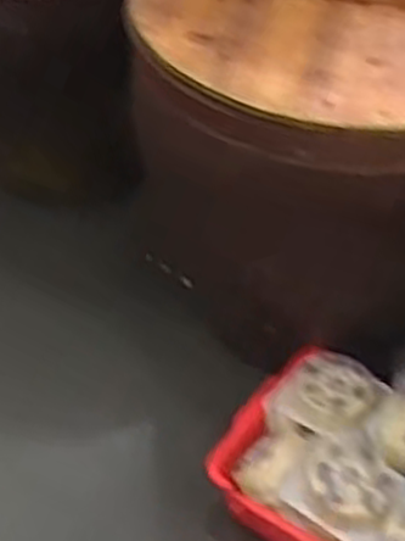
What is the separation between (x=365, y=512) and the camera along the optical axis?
1.454 metres

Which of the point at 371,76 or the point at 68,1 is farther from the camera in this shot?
the point at 68,1

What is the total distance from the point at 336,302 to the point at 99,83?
0.657m

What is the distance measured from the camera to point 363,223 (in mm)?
1492

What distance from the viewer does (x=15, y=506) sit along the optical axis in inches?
66.15

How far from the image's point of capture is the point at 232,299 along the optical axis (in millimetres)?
1664

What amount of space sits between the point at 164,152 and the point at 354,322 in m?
0.534

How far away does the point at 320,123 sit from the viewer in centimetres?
127.0

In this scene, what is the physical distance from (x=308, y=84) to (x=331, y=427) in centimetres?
60.3

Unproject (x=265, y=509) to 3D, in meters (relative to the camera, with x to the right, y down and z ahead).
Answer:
(0.101, 0.386, 1.524)

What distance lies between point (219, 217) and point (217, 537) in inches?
22.92

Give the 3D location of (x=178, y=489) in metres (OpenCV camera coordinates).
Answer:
(-0.045, 0.394, 1.689)

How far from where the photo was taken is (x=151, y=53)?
134.9 cm

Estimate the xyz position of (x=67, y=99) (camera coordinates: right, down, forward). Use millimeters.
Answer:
(-289, -366, 1953)

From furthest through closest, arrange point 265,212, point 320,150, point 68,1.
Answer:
point 68,1
point 265,212
point 320,150

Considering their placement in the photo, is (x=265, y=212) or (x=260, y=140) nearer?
(x=260, y=140)

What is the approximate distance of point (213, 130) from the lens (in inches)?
53.26

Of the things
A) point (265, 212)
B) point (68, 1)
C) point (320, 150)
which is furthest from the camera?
point (68, 1)

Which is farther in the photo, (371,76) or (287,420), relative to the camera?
(287,420)

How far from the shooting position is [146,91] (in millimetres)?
1393

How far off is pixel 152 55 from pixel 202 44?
101 mm

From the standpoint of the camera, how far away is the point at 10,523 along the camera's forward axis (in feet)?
5.510

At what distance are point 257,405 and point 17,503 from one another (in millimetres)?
472
